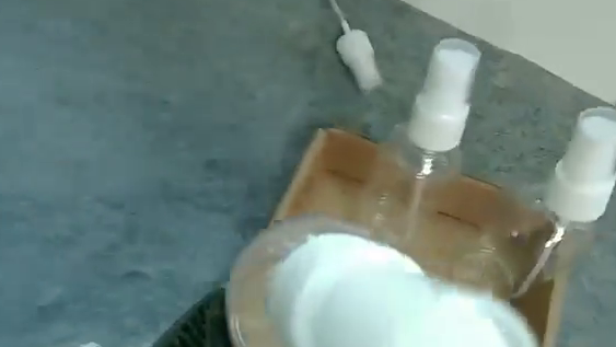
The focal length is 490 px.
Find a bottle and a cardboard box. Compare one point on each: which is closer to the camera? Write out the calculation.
Bottle: pixel (418, 161), depth ≈ 22.6 cm
Cardboard box: pixel (333, 172), depth ≈ 32.0 cm
Compare the depths: 22.6 < 32.0
Closer: bottle
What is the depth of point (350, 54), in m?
0.350
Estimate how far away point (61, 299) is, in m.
0.273
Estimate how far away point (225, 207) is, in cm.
30.6
